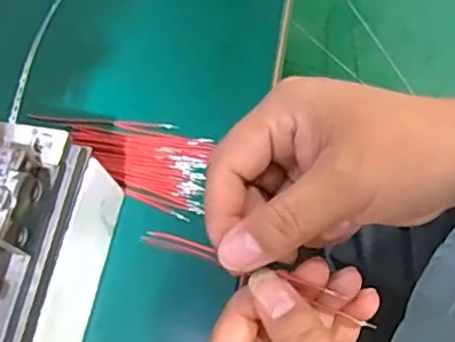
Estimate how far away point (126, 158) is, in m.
0.373
